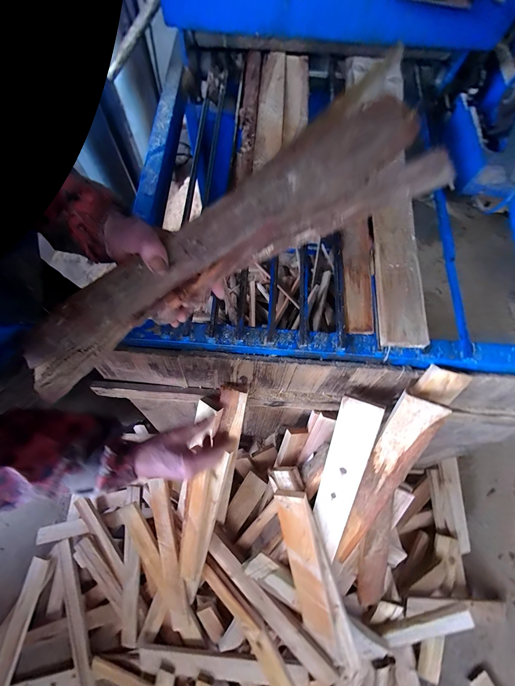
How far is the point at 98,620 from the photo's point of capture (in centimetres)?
81.9

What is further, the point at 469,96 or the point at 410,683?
the point at 410,683

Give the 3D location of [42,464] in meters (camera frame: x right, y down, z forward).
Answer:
(-0.264, 0.150, 0.289)

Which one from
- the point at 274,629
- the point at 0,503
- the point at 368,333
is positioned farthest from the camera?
the point at 274,629

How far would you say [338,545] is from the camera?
0.581 meters

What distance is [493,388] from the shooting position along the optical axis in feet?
1.605

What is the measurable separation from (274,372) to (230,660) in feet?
3.178

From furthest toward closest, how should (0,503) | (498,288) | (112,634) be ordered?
(498,288)
(112,634)
(0,503)

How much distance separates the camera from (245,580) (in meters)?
0.639

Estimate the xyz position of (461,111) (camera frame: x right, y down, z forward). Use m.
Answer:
(0.528, -0.598, 0.740)

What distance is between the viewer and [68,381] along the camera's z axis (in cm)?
31.9

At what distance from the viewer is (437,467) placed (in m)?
1.049

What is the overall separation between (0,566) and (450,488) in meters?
1.790

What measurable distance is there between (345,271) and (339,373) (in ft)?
0.624

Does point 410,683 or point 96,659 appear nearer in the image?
point 96,659

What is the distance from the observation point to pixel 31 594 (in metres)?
0.844

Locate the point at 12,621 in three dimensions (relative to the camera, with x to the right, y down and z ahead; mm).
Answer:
(-882, 1003, 804)

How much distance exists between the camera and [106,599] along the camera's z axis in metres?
0.836

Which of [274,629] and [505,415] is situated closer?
[505,415]

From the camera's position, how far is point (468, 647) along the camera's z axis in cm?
90.6

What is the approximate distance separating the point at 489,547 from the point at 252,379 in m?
1.310

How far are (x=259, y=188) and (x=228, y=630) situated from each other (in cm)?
114.6

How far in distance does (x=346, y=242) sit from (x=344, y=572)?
0.863m
